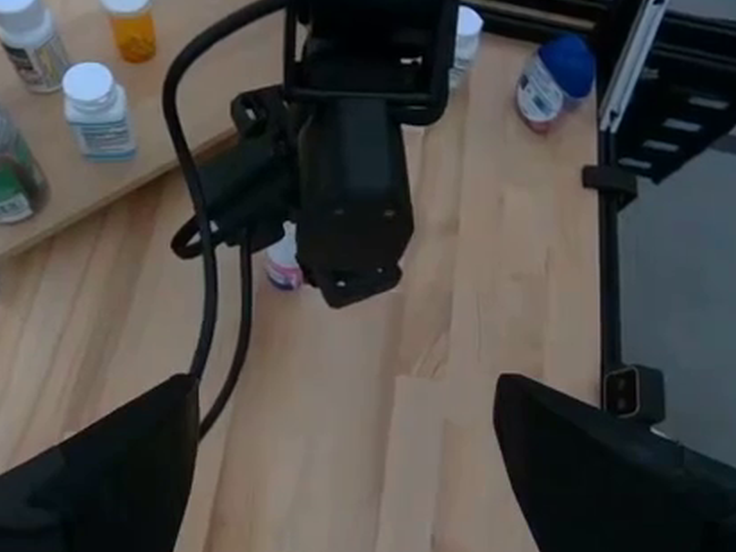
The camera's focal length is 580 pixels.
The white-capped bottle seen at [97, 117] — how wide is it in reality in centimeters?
about 4.9 centimeters
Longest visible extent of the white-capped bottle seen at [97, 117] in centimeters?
about 8.6 centimeters
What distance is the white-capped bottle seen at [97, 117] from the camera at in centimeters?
about 47.4 centimeters
